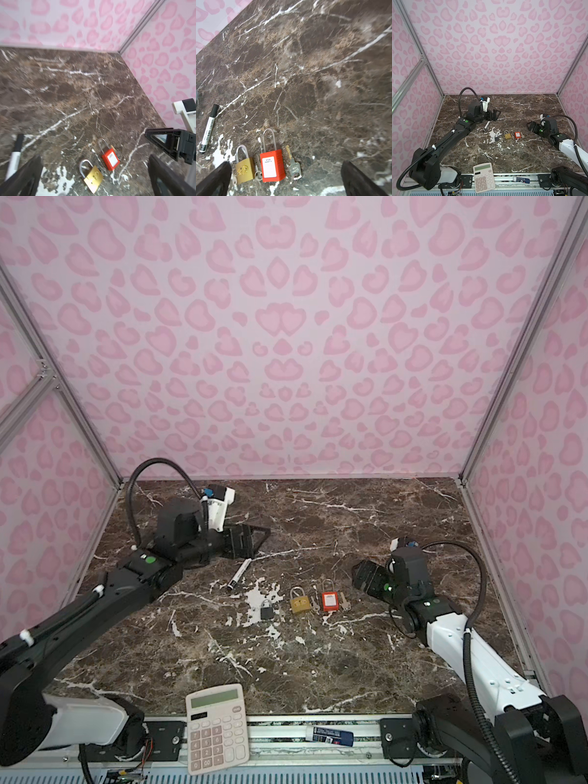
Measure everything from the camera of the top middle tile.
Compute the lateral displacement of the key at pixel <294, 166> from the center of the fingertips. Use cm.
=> 1.7 cm right, roughly.
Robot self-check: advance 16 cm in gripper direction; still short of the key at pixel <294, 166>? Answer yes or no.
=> No.
